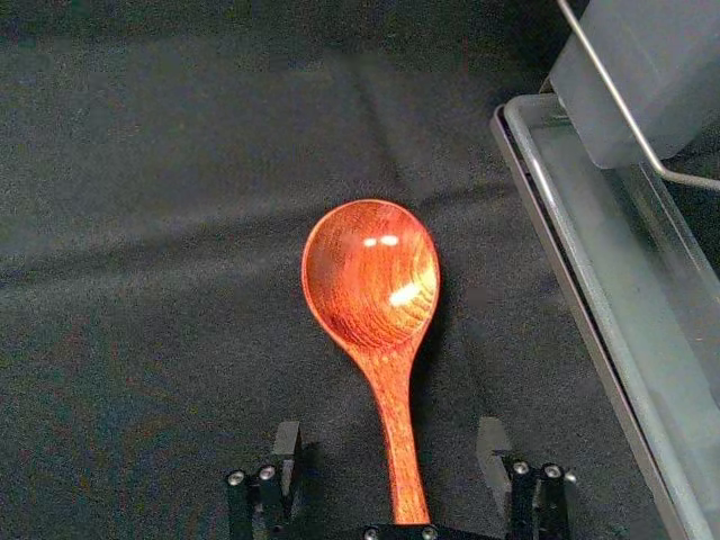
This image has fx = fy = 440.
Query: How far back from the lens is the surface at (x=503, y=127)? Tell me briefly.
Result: 9.9 inches, roughly.
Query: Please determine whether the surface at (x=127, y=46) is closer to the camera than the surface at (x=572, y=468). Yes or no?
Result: no
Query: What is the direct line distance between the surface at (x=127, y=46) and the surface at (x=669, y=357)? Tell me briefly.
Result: Just about 13.3 inches.
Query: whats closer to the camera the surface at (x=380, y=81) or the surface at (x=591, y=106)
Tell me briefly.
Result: The surface at (x=591, y=106) is closer to the camera.
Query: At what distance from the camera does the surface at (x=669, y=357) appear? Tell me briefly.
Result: It's 8.0 inches away.
